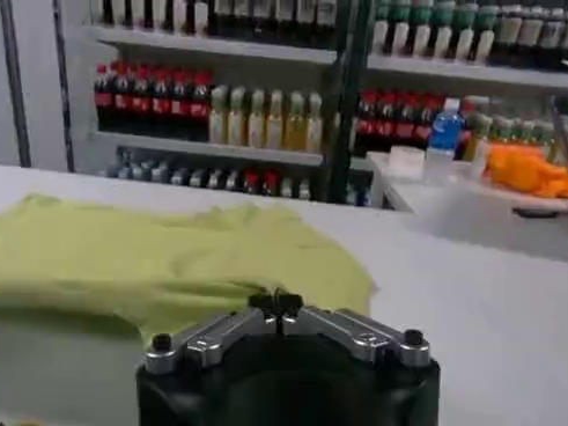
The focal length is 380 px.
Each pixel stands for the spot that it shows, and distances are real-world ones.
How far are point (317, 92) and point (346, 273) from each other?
1.325 m

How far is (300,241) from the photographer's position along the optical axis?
1.843ft

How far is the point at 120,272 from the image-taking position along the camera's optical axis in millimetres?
420

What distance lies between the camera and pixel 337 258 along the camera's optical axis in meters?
0.516

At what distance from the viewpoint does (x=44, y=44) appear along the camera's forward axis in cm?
185.2

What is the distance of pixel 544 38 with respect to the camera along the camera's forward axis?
4.398ft

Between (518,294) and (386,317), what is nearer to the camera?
(386,317)

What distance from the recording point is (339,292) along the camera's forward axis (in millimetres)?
442

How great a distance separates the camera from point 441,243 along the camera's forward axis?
2.053 feet

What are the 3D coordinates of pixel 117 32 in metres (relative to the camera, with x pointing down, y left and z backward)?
(-0.620, 0.576, -1.299)

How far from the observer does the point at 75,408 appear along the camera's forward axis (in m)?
0.262

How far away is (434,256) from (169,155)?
131.9 cm

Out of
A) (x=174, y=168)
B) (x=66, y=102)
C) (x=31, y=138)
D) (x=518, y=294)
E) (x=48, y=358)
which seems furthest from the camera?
(x=31, y=138)

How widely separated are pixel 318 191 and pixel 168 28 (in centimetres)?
79.3

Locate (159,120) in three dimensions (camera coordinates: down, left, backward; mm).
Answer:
(-343, 469, -1417)

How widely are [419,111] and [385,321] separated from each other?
1170 mm

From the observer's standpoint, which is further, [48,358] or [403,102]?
[403,102]

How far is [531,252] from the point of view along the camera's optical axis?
63.2 cm

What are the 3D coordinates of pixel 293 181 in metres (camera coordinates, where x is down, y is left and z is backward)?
(-0.131, -0.036, -1.598)

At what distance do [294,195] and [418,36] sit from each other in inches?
27.78

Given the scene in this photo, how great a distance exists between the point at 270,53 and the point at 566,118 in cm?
116.9

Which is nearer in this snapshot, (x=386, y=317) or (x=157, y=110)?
(x=386, y=317)

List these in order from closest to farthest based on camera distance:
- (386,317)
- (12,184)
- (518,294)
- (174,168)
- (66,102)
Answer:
1. (386,317)
2. (518,294)
3. (12,184)
4. (66,102)
5. (174,168)
